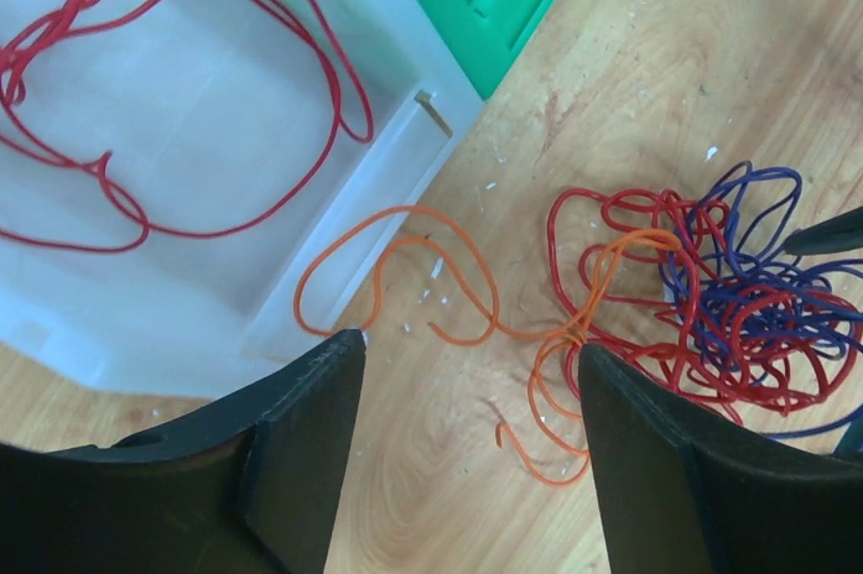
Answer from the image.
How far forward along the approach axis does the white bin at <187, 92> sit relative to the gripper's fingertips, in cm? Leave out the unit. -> 8.6
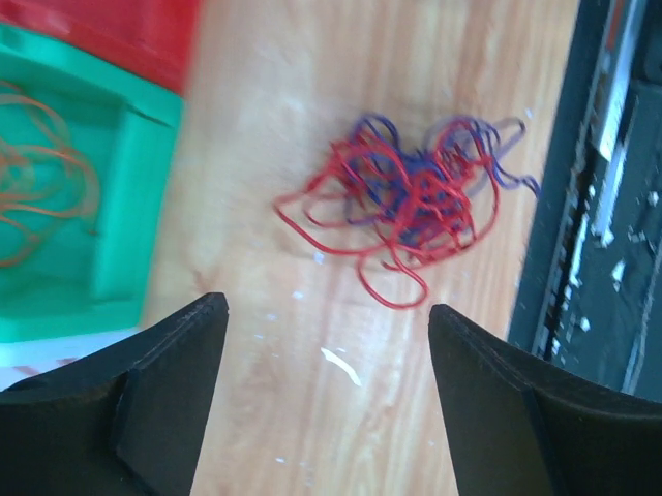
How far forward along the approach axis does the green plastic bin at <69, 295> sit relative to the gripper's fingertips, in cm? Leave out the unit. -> 4.2
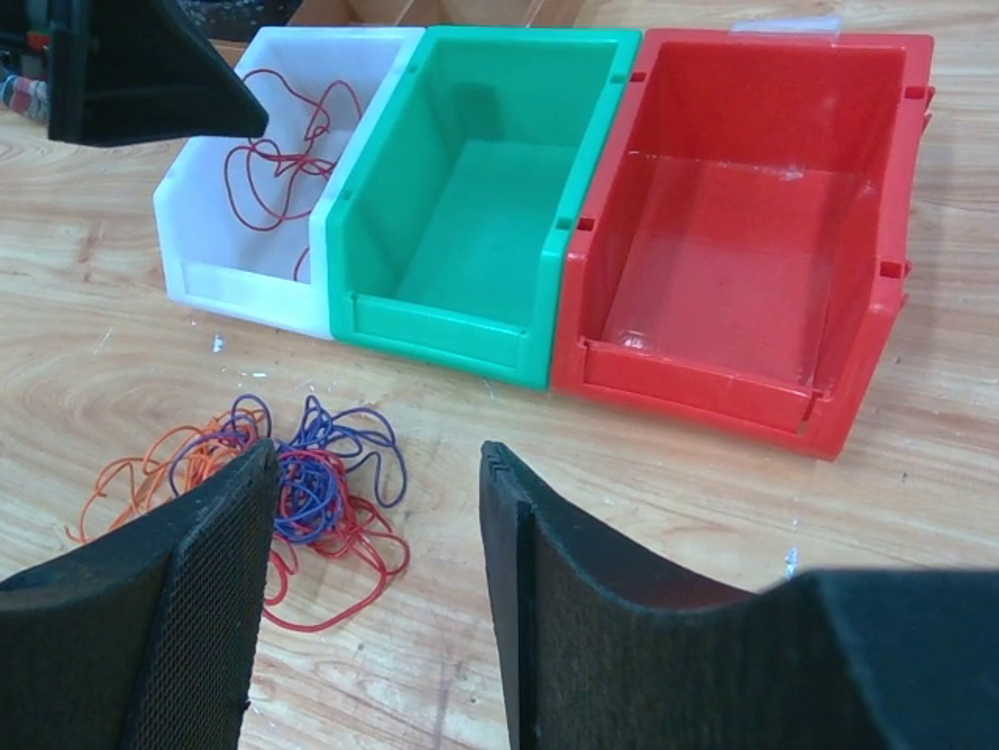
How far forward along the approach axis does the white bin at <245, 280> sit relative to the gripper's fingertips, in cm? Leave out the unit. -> 20.5
